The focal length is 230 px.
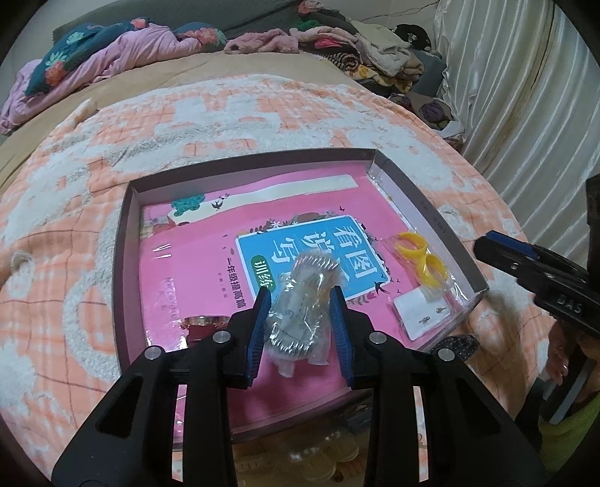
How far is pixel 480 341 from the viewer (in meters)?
0.174

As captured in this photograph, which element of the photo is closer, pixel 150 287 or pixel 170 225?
pixel 150 287

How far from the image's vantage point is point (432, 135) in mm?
480

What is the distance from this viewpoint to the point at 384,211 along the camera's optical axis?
261 mm

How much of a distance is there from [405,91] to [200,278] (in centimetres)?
183.1

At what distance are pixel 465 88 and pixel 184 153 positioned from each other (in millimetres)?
1853

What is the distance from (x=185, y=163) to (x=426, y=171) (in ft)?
1.259

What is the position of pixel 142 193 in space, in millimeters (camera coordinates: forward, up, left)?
(192, 46, 159)

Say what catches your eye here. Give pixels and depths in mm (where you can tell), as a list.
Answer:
- bagged silver bracelet [304, 311]
- stud card [424, 313]: 173 mm
- pink book [195, 270]: 175 mm

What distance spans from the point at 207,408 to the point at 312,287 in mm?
87

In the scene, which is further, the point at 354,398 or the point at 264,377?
the point at 264,377

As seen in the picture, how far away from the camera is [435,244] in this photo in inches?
8.93

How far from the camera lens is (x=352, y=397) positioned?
108mm

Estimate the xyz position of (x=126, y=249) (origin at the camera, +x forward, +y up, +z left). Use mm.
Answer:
(150, -8, 142)

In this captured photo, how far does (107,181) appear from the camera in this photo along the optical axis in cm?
21.4

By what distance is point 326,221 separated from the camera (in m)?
0.228

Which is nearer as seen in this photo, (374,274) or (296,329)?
(296,329)

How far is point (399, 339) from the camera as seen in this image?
0.168 metres
